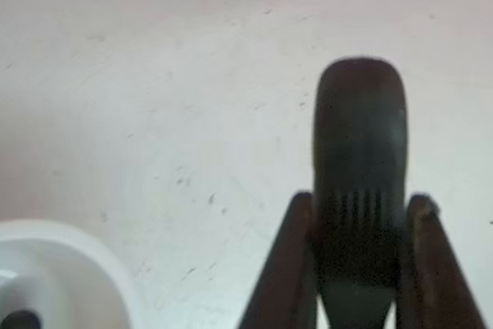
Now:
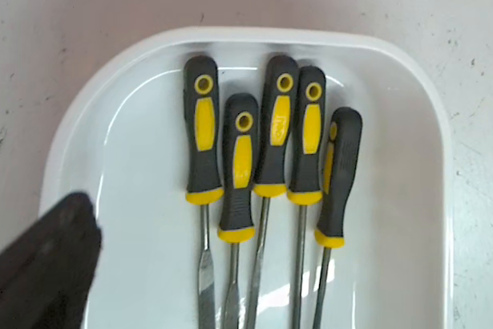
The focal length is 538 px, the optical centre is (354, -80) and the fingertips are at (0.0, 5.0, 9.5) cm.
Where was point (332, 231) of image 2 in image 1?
out of view
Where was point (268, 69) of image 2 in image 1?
out of view
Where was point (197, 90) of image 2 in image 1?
out of view
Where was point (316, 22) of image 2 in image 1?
out of view
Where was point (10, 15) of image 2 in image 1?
out of view
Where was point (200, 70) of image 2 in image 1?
out of view
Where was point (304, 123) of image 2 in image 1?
out of view
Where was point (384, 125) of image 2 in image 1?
[78, 321]
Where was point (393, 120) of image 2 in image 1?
[86, 315]
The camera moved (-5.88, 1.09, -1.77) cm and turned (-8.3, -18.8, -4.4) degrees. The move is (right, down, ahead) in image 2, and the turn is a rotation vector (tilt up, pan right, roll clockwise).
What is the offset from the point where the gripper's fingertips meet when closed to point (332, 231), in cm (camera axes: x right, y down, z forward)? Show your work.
Same point in image 1: out of view, so can't triangulate
Depth ≈ 26.4 cm
Right of the camera ≈ -1.1 cm
Down from the camera ≈ 14.3 cm
Offset = (right, down, depth) - fingertips = (-1.1, 14.3, 26.4) - (0.0, 5.0, 9.5) = (-1.1, 9.3, 16.9) cm
Would the fingertips close on that exact spot? no
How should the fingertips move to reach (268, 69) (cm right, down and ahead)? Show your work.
Same point in image 1: out of view, so can't triangulate
Depth ≈ 27.0 cm
Right of the camera ≈ -4.3 cm
Down from the camera ≈ 7.0 cm
Offset = (right, down, depth) - fingertips = (-4.3, 7.0, 27.0) - (0.0, 5.0, 9.5) = (-4.3, 2.0, 17.5) cm
Would the fingertips close on that exact spot? no
